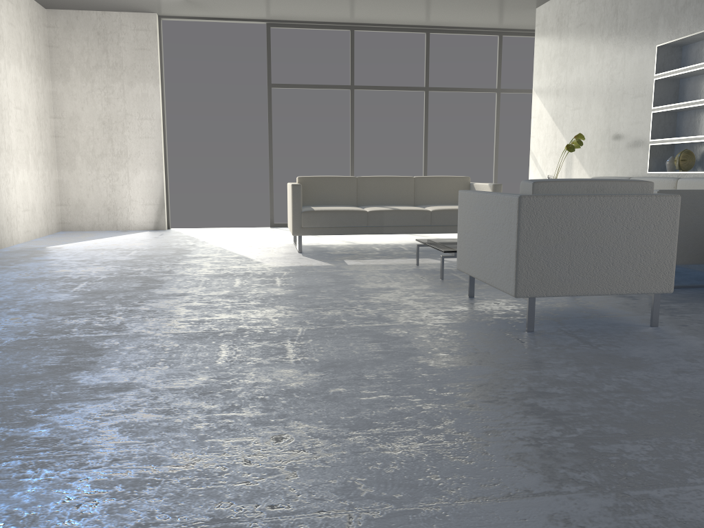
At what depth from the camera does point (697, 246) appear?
358 cm

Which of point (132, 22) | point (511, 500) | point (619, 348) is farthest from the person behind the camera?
point (132, 22)

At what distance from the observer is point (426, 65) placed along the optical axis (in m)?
7.71

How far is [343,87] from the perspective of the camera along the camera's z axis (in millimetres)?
7602

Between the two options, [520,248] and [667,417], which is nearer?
[667,417]

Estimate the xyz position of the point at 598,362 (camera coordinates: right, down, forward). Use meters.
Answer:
(0.90, 0.36, 2.23)

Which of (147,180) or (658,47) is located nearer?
(658,47)

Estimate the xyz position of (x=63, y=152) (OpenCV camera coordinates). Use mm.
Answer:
(-3348, -1289, 7077)

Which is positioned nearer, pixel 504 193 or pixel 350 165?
pixel 504 193

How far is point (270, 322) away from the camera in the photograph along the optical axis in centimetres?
282

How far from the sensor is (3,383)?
2.00 meters

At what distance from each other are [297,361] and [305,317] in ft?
2.23

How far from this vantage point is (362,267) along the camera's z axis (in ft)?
14.7

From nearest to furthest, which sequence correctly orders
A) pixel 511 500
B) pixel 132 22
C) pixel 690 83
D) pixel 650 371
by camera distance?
pixel 511 500, pixel 650 371, pixel 690 83, pixel 132 22

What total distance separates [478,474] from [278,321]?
1590mm

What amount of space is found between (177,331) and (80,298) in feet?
3.33

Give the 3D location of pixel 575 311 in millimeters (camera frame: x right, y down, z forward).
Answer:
(1121, 237, 3064)

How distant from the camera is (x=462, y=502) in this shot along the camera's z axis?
128 centimetres

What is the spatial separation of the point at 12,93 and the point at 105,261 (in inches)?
93.4

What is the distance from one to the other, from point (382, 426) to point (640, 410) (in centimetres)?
77

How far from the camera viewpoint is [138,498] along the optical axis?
1.30 m

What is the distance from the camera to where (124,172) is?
7.21 metres

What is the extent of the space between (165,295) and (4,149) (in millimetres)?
3314
